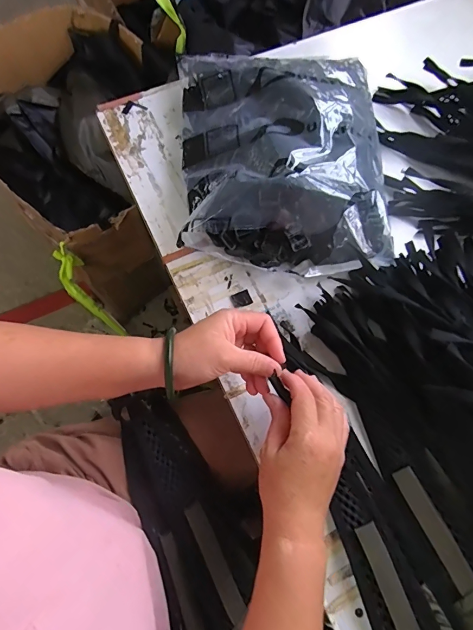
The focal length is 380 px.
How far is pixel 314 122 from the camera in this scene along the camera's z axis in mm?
460

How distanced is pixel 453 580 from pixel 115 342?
0.400 m

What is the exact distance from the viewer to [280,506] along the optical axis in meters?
0.316

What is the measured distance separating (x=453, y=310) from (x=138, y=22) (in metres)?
1.147

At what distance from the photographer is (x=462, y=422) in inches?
15.19

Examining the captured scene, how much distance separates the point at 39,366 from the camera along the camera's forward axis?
1.055 feet

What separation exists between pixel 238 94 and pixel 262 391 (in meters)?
0.396

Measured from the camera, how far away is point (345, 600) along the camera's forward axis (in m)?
0.382

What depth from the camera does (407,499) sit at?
0.396m

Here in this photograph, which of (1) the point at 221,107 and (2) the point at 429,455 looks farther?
(1) the point at 221,107

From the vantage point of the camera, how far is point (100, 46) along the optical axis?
0.960 meters

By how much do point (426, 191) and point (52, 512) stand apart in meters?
0.544

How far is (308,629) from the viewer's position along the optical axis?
0.287 meters

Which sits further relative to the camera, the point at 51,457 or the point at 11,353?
the point at 51,457

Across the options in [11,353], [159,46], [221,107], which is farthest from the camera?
[159,46]

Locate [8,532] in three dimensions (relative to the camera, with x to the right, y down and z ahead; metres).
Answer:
(-0.138, 0.132, 0.231)

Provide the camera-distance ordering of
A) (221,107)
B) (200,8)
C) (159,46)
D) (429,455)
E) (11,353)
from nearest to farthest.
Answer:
(11,353) → (429,455) → (221,107) → (200,8) → (159,46)

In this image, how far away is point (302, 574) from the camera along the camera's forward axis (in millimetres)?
301

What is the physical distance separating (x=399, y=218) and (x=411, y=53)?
0.933ft

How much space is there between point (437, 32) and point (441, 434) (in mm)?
615

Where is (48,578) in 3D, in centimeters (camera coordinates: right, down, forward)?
(-11.7, 16.4, 23.8)

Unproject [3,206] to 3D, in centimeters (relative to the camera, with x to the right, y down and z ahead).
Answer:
(-77.8, -36.3, 127.3)

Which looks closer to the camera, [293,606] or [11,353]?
[293,606]
